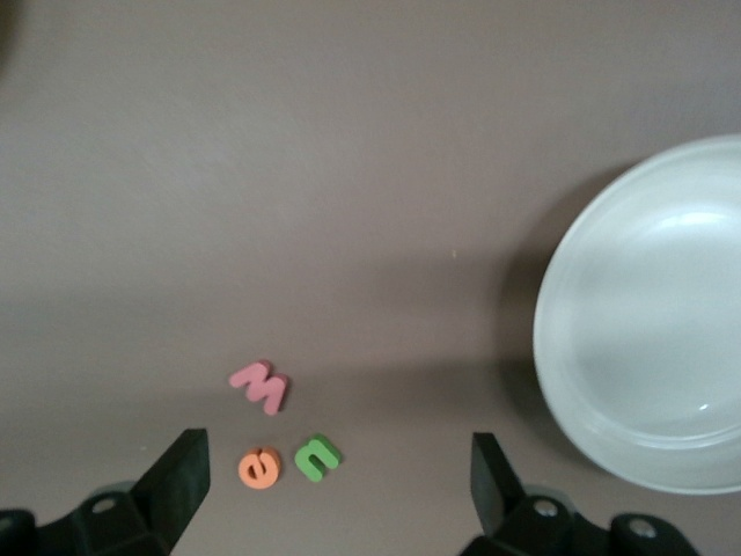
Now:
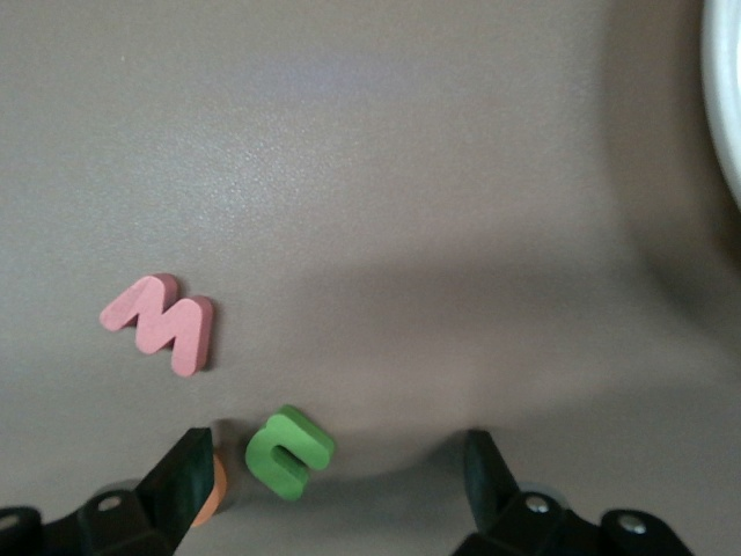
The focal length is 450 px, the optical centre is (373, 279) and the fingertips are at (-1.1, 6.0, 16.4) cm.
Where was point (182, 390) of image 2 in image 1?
[266, 421]
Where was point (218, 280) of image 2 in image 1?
[293, 368]
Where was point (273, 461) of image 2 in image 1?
[309, 462]
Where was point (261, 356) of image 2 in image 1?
[310, 408]
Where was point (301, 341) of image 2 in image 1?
[332, 403]
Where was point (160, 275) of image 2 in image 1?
[263, 362]
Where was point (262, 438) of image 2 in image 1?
[305, 450]
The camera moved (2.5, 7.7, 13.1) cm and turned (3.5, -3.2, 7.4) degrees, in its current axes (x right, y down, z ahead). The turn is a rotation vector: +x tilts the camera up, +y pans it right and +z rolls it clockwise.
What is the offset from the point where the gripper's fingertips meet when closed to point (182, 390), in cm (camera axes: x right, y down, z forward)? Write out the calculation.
In image 1: (266, 421)
Lens distortion: small
Corrected for the turn = (266, 421) rotated by (-3.5, 3.2, -7.4) degrees = (311, 461)
Parallax in x = 311 - 182 = 129 px
Pixels from centre = 311 - 373 = -62 px
Depth = (focal length * move right - pixels from centre * move ahead) / parallax = (450 * 2.5 - (-62) * 13.1) / 129 = (1125 - (-812.2)) / 129 = 1937.2 / 129 = 15.0 cm
Right of the camera = (x - centre x) * depth / focal length = (182 - 373) * 15.0 / 450 = -6.4 cm
Down from the camera = (y - centre y) * depth / focal length = (390 - 279) * 15.0 / 450 = 3.7 cm
From the fingertips = (right, down, depth) - fingertips = (-6.4, 3.7, 15.0) - (-1.1, 6.0, 16.4) = (-5.3, -2.3, -1.4) cm
Would closing now pinch that exact spot? no
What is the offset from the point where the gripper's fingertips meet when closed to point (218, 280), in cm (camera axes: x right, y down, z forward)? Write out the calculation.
In image 1: (293, 368)
Lens distortion: small
Corrected for the turn = (293, 368) rotated by (-3.5, 3.2, -7.4) degrees = (332, 404)
Parallax in y = 404 - 280 = 124 px
Pixels from centre = 404 - 279 = 125 px
Depth = (focal length * move down - pixels from centre * move ahead) / parallax = (450 * 7.7 - 125 * 13.1) / 124 = (3465 - 1637.5) / 124 = 1827.5 / 124 = 14.7 cm
Right of the camera = (x - centre x) * depth / focal length = (218 - 373) * 14.7 / 450 = -5.1 cm
Down from the camera = (y - centre y) * depth / focal length = (280 - 279) * 14.7 / 450 = 0.0 cm
From the fingertips = (right, down, depth) - fingertips = (-5.1, 0.0, 14.7) - (-1.1, 6.0, 16.4) = (-4.0, -6.0, -1.7) cm
Would closing now pinch that exact spot? no
